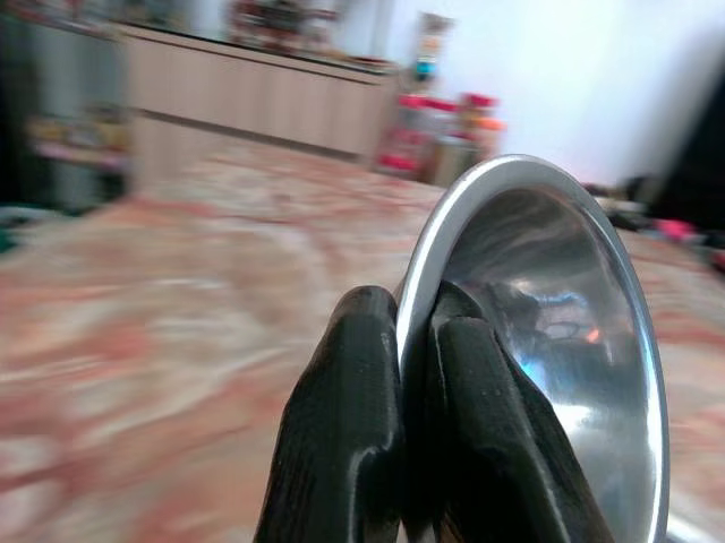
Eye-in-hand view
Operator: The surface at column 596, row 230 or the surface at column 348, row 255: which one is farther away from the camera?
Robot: The surface at column 348, row 255
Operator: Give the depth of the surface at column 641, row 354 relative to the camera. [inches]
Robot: 6.5 inches
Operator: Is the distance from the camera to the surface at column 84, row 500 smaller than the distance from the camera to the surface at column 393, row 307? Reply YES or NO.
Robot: NO
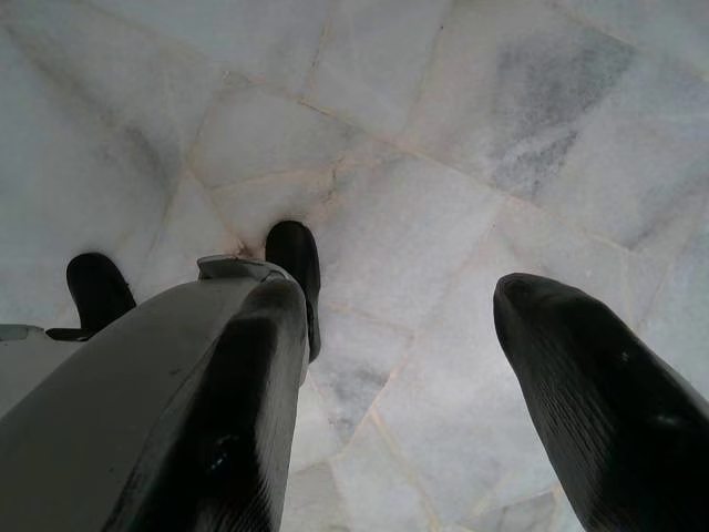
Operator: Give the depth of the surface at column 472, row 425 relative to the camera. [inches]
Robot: 26.3 inches
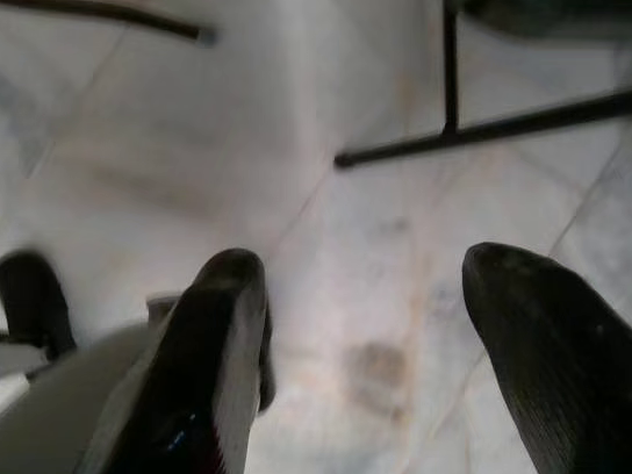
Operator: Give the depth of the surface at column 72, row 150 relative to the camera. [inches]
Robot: 24.7 inches
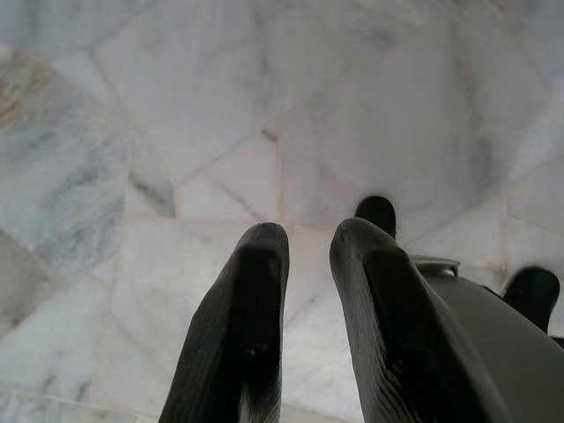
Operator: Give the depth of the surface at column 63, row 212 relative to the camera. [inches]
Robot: 28.1 inches
